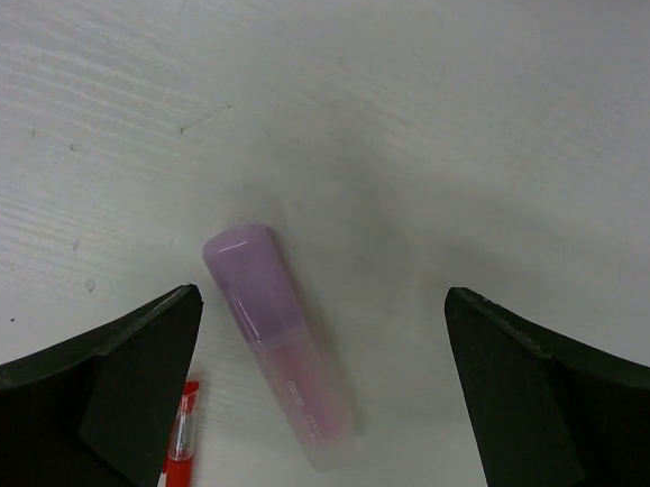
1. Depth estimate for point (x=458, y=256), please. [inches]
Maybe 7.1 inches.
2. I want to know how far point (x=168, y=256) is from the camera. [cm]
16.3 centimetres, roughly.
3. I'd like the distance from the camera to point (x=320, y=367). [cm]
The depth is 18.5 centimetres.
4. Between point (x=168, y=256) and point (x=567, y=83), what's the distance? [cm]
16.0 centimetres
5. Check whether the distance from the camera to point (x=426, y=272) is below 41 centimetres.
Yes.
